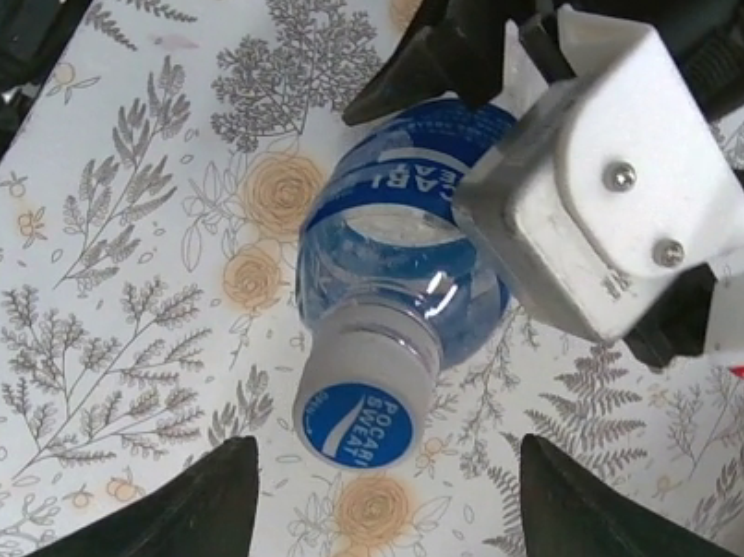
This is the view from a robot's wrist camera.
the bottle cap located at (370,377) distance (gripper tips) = 1.6 cm
